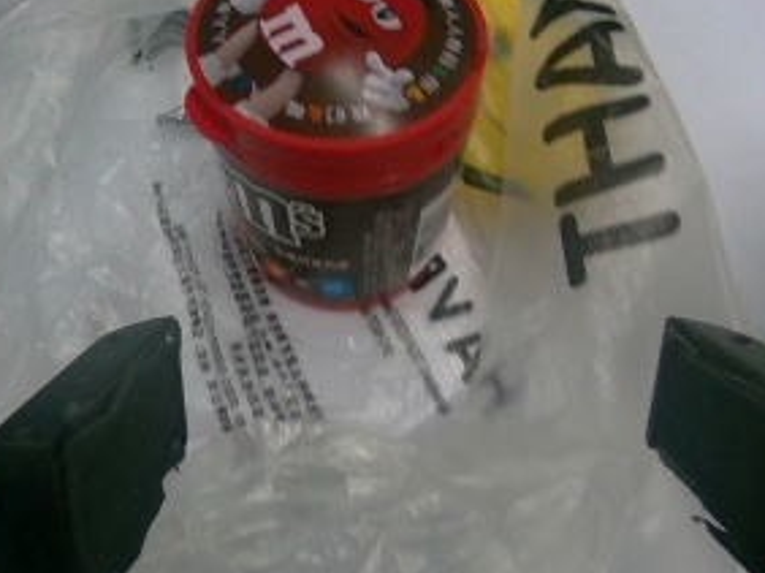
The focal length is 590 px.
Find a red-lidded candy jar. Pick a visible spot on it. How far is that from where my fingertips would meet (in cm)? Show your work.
Where the fingertips would meet: at (411, 348), depth ≈ 11.2 cm
Red-lidded candy jar: at (340, 139), depth ≈ 11.2 cm
Forward = object depth − fingertip depth = 11.2 − 11.2 = 0.0 cm
Right of the fingertips ≈ -1.4 cm
Down from the fingertips ≈ -4.0 cm
Straight-line distance = √(forward² + right² + down²) = √(0.0² + (-1.4)² + (-4.0)²) = 4.2 cm
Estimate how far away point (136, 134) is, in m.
0.199
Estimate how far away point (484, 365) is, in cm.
16.5
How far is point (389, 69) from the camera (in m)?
0.117
